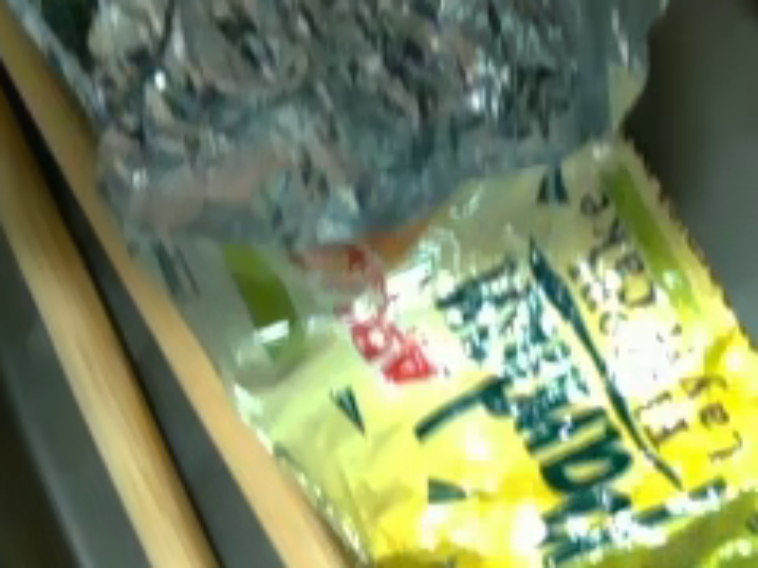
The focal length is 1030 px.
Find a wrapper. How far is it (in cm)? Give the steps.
Location: (502, 382)
Opposite edges: (333, 523), (718, 295)
Apparent size = √((718 - 333)² + (523 - 295)²) = 447 px
True size ≈ 5.2 cm
Distance = focal length · true size / apparent size = 1030 · 5.2 / 447 = 12.0 cm
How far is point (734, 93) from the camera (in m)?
0.124
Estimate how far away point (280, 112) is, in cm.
9.9
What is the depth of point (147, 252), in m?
0.106
